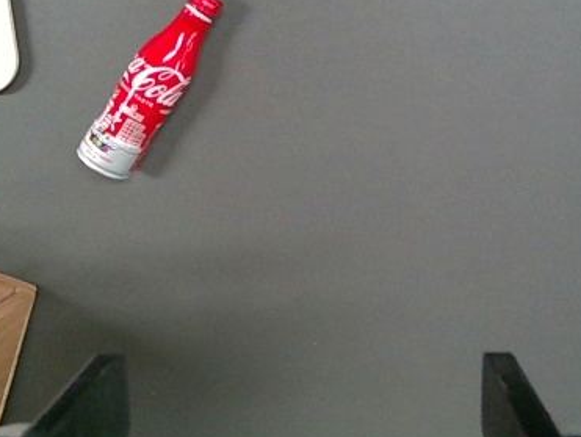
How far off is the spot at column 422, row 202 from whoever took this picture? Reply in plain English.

It's about 58.1 cm away.

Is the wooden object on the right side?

No, the wooden object is at the left edge of the photo.

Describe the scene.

A red and white Coca-Cola bottle lies on a plain grey surface near the upper left. Part of a brown wooden object and part of a white object show at the left edge, and two dark gripper fingers are visible at the bottom. Most of the surface is empty.

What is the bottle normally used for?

It is used to hold a soft drink.

